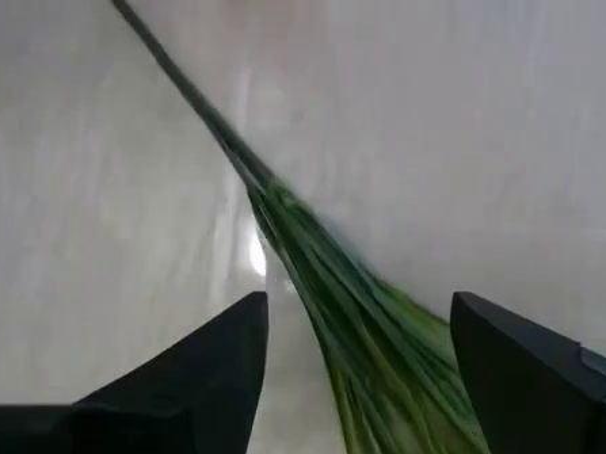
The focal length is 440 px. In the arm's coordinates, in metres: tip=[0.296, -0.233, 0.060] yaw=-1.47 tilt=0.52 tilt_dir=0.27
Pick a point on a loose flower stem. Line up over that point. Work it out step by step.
Loose flower stem: pixel (345, 319)
Going straight down, the gripper lands at: (371, 312)
Gap right in the picture ~ -0.010 m
Gap up in the picture ~ -0.002 m
Picture right, in the arm's axes = (cos(yaw), sin(yaw)) = (cos(-1.47), sin(-1.47)) = (0.101, -0.995)
Picture up, in the arm's axes = (-sin(yaw), cos(yaw)) = (0.995, 0.101)
Move = gap right * picture right + gap up * picture up = -0.010 * (0.101, -0.995) + (-0.002) * (0.995, 0.101) = (-0.003, 0.010) m
Target = tip + move = (0.296, -0.233) + (-0.003, 0.010) = (0.293, -0.223) m
Length of the move = sqrt((-0.003)**2 + 0.010**2) = 0.010 m
Lined up to begin with (within 0.02 m)? 0.010 < 0.02, so yes
